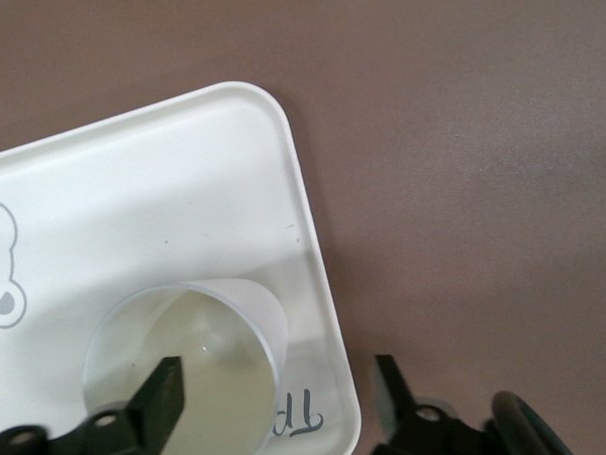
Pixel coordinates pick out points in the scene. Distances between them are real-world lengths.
pixel column 413, row 367 distance from pixel column 238, row 53: 8.1 in.
depth at pixel column 409, row 172: 8.5 in.
camera depth of pixel column 413, row 367: 8.6 in.
excess range of pixel column 550, row 345 relative to pixel column 96, row 391: 1.8 in.
measured depth of pixel column 238, row 53: 9.0 in.
